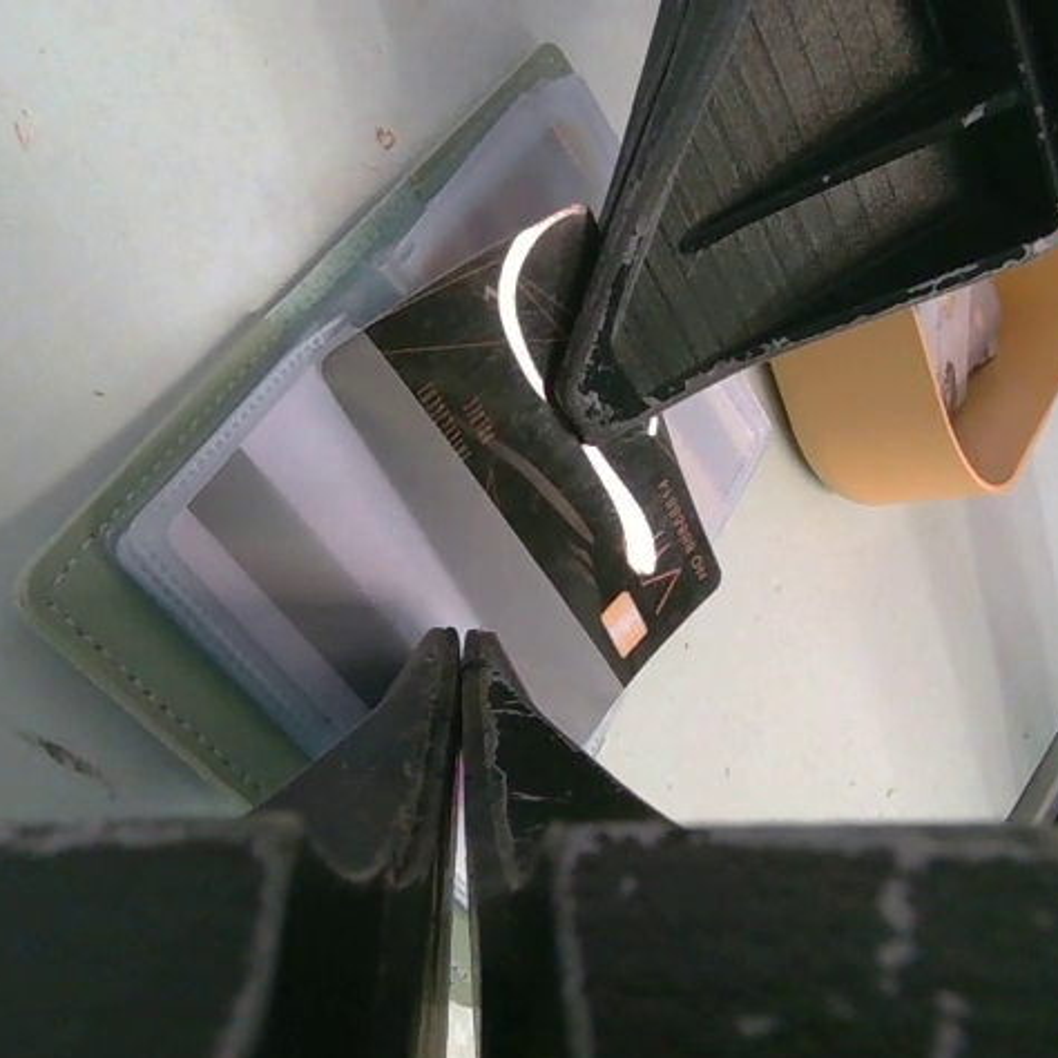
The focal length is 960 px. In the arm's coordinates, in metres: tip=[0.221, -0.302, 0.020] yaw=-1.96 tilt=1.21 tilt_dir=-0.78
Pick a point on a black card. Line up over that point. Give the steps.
Black card: at (592, 501)
Where the gripper would land: (394, 656)
Gap right in the picture ≈ 0.033 m
Gap up in the picture ≈ 0.029 m
Picture right, in the arm's axes = (cos(yaw), sin(yaw)) = (cos(-1.96), sin(-1.96)) = (-0.379, -0.925)
Picture up, in the arm's axes = (-sin(yaw), cos(yaw)) = (0.925, -0.379)
Move = gap right × picture right + gap up × picture up = 0.033 × (-0.379, -0.925) + 0.029 × (0.925, -0.379) = (0.014, -0.042) m
Target = tip + move = (0.221, -0.302) + (0.014, -0.042) = (0.235, -0.344) m
Length of the move = √(0.014² + (-0.042)²) = 0.044 m
Lined up already (within 0.02 m)? 0.044 ≥ 0.02, so no
